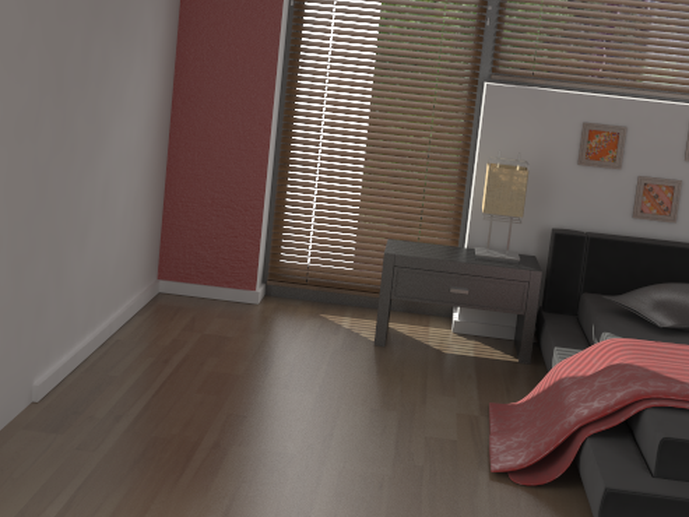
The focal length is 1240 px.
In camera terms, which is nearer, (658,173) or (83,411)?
(83,411)

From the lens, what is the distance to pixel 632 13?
5927 millimetres

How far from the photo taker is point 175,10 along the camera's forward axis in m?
5.84

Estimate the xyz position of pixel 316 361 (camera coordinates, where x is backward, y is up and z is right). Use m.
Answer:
(-5.23, -0.43, -0.12)

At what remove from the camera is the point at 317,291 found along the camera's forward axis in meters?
6.33

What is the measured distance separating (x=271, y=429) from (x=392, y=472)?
0.51 metres

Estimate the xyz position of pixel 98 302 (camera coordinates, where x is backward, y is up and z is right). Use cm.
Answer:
(-507, -18, -101)

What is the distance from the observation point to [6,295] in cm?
391

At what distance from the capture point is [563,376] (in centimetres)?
460

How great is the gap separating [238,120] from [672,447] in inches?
119

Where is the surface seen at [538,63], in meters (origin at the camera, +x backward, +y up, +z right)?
(-6.08, 0.96, 0.96)

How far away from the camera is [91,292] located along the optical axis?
4939 millimetres

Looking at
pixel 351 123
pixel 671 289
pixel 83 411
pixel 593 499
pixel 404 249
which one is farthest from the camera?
pixel 351 123

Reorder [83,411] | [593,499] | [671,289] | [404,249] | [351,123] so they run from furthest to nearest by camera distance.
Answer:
1. [351,123]
2. [404,249]
3. [671,289]
4. [83,411]
5. [593,499]

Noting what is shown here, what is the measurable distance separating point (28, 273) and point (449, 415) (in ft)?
5.39

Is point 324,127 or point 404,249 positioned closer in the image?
point 404,249

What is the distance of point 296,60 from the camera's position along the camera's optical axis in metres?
6.15

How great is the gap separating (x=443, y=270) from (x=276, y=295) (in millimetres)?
1170

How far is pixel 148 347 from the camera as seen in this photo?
5165 mm

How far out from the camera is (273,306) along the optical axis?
6.13m

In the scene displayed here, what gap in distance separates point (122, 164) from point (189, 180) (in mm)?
907

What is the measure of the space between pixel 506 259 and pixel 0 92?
2685 millimetres

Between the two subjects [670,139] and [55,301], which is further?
[670,139]
